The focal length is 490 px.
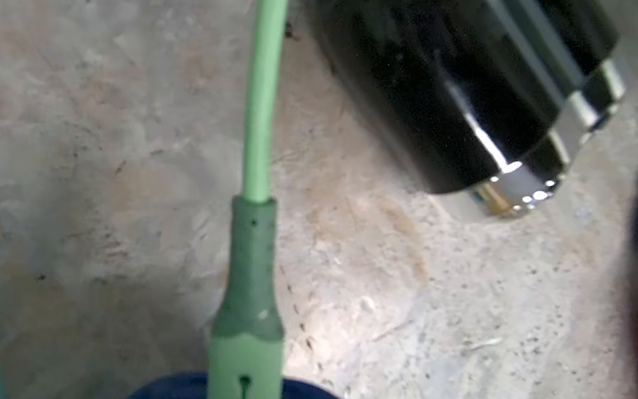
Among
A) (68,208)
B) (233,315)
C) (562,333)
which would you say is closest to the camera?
(233,315)

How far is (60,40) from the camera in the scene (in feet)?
0.310

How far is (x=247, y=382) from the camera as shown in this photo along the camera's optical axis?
7.4cm

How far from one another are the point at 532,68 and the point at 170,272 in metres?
0.088

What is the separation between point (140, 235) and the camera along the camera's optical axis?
10.4 cm

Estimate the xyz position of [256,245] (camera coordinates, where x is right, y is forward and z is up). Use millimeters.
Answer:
(-10, 71, -6)

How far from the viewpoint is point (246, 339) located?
0.237ft

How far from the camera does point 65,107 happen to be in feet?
0.313

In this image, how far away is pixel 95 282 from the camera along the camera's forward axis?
0.326ft

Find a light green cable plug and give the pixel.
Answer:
(244,357)

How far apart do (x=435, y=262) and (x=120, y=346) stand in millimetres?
85

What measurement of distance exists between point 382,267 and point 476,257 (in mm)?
31

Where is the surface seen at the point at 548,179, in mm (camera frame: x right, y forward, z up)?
(49, 119, 4)

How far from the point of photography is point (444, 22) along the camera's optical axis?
10.7 cm

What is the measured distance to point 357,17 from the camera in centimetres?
10.9

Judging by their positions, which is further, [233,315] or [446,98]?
[446,98]
